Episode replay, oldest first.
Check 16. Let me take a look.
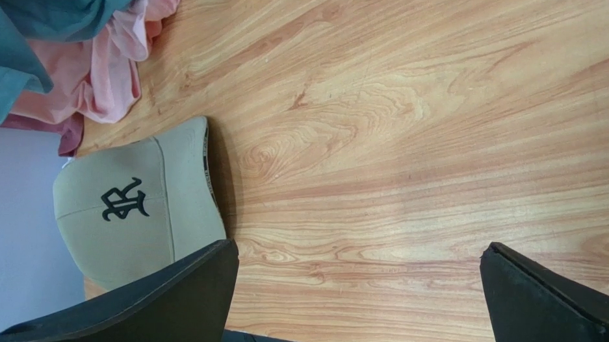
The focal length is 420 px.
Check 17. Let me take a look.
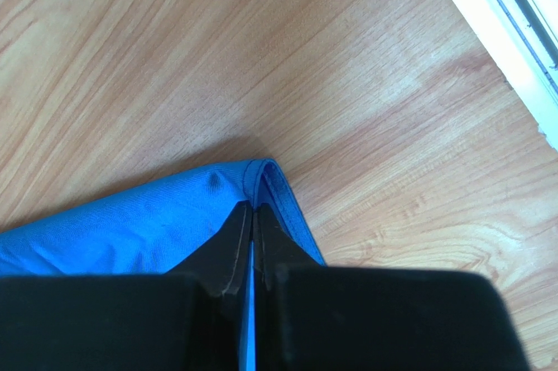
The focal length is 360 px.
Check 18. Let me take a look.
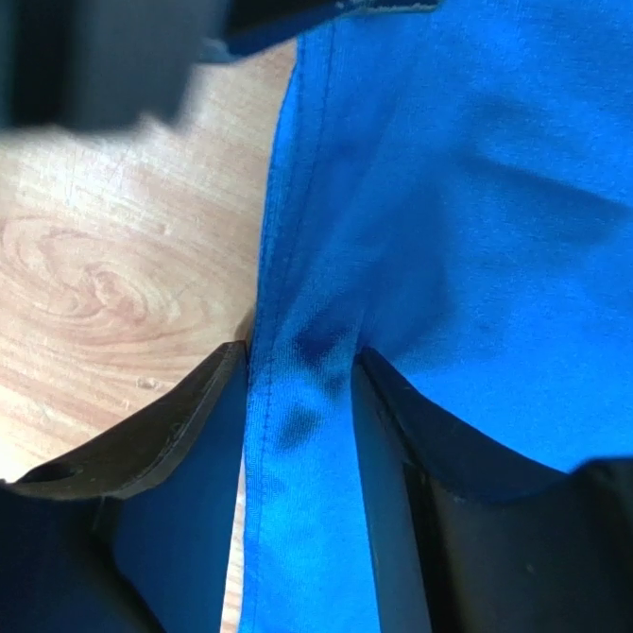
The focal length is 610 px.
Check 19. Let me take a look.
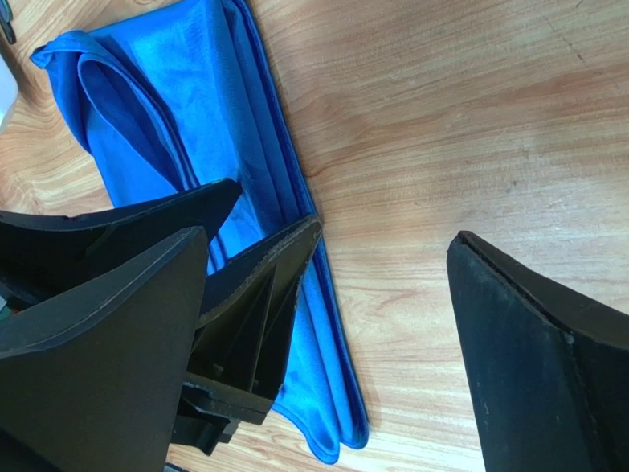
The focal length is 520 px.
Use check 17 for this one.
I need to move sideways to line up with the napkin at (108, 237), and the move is 3 inches left.
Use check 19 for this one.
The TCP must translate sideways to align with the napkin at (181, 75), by 3 inches left.
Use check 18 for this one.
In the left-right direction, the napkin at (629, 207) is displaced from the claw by 3 inches right.
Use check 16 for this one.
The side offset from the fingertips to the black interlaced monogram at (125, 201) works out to 9 inches left.
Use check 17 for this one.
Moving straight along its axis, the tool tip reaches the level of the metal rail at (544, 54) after 1 inch.
